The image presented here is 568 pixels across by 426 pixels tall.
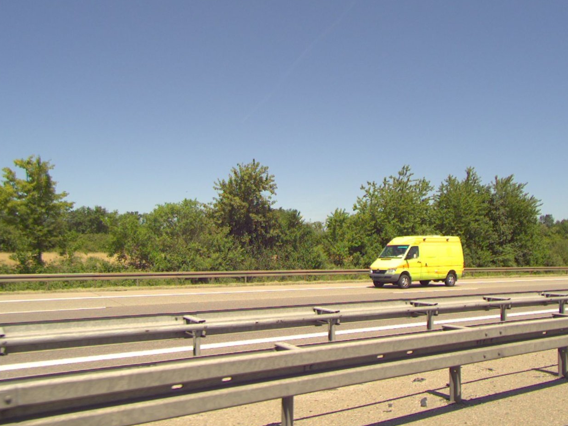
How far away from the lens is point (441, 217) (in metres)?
40.2

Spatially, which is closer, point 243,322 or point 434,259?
point 243,322

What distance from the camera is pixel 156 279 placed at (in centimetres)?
2386

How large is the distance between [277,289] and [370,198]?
17493mm

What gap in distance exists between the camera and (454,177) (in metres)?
42.4

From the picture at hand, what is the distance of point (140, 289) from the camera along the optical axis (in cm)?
1899

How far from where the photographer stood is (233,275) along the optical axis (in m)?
26.5

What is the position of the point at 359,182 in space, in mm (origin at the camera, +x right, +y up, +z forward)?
(5977, 2350, 36536)

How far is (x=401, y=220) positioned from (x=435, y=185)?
7702 mm

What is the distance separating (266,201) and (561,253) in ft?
118

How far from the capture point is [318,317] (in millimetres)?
6348

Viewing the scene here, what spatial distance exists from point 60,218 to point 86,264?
108 inches

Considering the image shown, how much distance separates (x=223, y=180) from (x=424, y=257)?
13.3 metres

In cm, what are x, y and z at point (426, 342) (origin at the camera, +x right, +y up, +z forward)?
(116, -102, 371)

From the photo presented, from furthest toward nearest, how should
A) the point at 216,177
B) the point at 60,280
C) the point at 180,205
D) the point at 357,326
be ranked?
the point at 216,177
the point at 180,205
the point at 60,280
the point at 357,326

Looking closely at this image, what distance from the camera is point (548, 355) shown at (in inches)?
253

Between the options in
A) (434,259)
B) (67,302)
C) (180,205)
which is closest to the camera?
(67,302)

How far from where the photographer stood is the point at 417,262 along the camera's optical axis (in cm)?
2315

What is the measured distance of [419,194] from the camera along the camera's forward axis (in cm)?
3991

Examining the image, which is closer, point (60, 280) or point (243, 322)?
point (243, 322)

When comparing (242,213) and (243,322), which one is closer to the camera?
(243,322)

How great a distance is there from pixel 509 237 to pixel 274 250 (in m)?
26.9

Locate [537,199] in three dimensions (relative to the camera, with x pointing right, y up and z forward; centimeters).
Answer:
(2390, 114, 4414)
